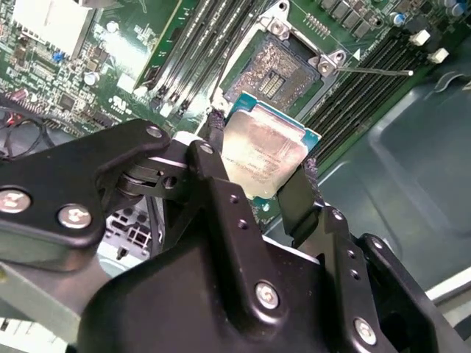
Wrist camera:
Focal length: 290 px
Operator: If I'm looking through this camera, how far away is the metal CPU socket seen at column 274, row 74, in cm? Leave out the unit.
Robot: 22.5
